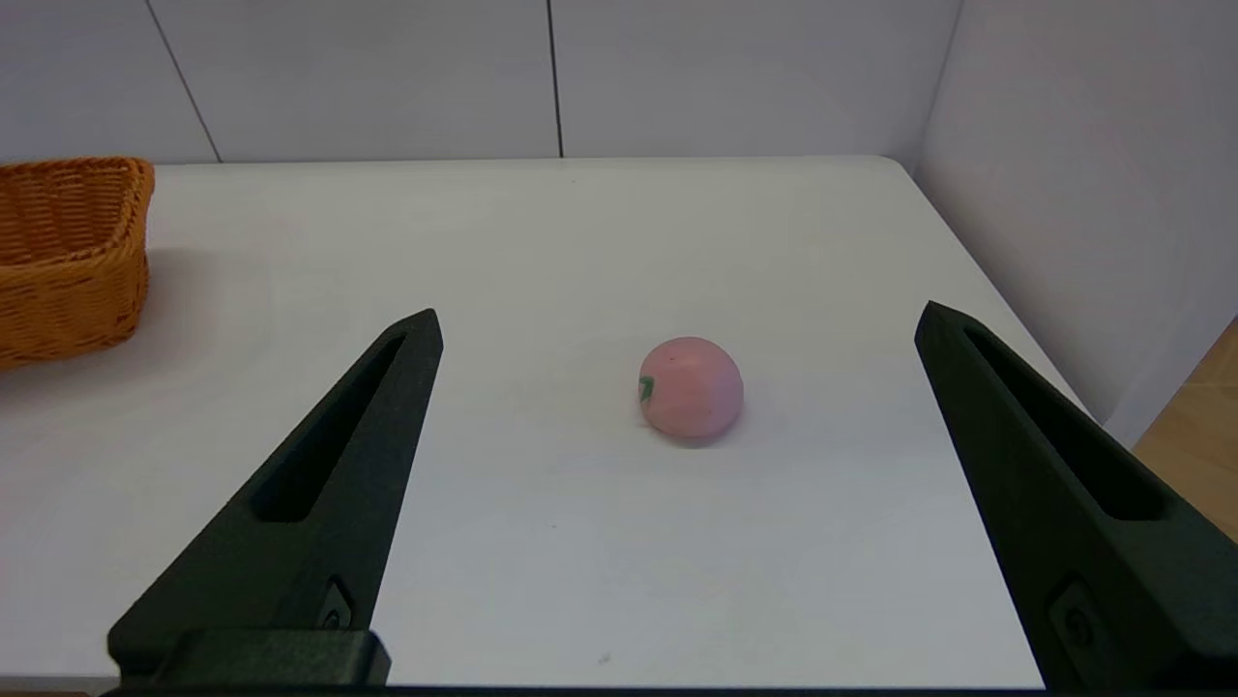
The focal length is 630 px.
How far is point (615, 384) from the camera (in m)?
0.453
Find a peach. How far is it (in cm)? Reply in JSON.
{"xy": [692, 387], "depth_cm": 39.0}
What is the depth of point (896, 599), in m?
0.326
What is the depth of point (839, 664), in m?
0.303
